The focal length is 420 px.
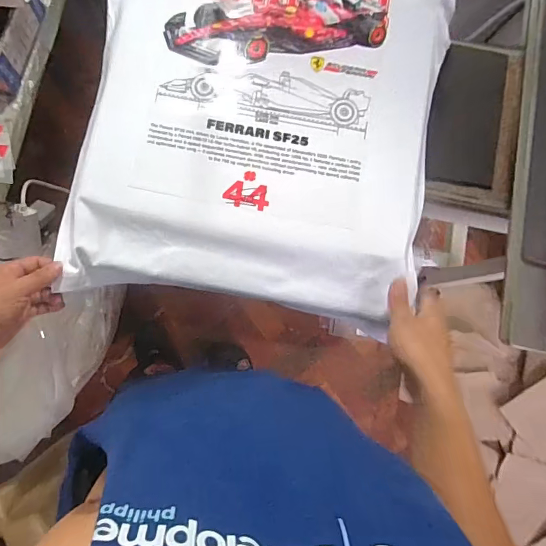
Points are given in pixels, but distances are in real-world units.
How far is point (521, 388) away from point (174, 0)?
1553 millimetres

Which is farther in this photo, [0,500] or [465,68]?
[0,500]

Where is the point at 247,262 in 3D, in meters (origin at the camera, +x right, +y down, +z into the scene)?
(-0.038, -0.014, 0.531)

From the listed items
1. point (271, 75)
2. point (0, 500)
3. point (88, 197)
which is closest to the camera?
point (88, 197)

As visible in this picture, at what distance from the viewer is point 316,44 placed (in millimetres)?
574

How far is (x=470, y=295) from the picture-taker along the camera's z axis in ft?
4.806

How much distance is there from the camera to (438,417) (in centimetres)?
45.3

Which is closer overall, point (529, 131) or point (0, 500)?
point (529, 131)

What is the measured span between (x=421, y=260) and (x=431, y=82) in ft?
2.668

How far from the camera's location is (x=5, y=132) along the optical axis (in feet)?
2.042

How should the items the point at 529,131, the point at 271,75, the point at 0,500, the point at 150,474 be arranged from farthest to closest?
the point at 0,500 → the point at 529,131 → the point at 271,75 → the point at 150,474

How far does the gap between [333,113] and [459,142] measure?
28.0 centimetres

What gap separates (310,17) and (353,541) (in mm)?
593

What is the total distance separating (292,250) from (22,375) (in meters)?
0.699

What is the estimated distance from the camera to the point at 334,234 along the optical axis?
1.788 feet

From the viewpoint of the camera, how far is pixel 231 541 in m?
0.220

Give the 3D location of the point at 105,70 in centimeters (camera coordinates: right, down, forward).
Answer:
(-22.6, -27.0, 53.3)

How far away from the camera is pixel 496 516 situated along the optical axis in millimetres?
426

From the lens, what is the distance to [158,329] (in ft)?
4.598

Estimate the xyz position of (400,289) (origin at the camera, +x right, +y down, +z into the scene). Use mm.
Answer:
(141, 18, 521)

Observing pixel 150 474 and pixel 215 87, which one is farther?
pixel 215 87

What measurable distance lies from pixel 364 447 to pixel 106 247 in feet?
1.186

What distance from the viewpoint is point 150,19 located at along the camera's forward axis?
0.539 meters
